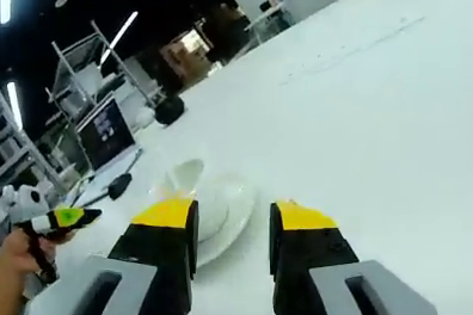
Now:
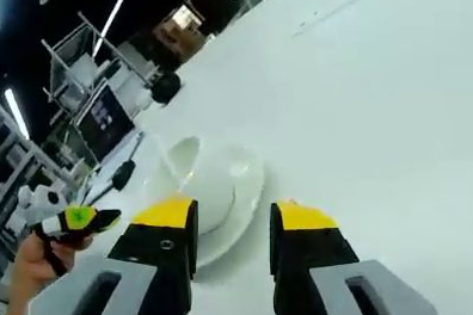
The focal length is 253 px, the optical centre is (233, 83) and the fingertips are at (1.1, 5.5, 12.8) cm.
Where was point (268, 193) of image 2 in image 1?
[256, 217]
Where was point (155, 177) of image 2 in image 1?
[160, 187]
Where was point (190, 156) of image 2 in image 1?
[195, 174]
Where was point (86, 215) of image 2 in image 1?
[75, 215]
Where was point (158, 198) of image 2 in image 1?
[158, 199]
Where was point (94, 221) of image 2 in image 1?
[81, 219]
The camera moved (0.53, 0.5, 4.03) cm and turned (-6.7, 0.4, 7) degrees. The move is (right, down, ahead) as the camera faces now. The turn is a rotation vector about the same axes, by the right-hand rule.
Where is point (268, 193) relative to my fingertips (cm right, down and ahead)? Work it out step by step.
Match in image 1: (256, 217)
Lens distortion: too large to triangulate
Estimated depth ~ 20.8 cm
Right of the camera ~ 3.1 cm
Down from the camera ~ 9.7 cm
From the fingertips = (right, down, depth) - fingertips = (3.1, 9.7, 20.8) - (1.1, 5.5, 12.8) = (2.0, 4.2, 8.0) cm
Between the fingers? no
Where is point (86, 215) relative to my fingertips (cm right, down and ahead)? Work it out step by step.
Match in image 1: (75, 215)
Lens distortion: too large to triangulate
Estimated depth ~ 23.9 cm
Right of the camera ~ -17.9 cm
Down from the camera ~ 16.1 cm
From the fingertips = (right, down, depth) - fingertips = (-17.9, 16.1, 23.9) - (1.1, 5.5, 12.8) = (-19.0, 10.6, 11.1) cm
Between the fingers? no
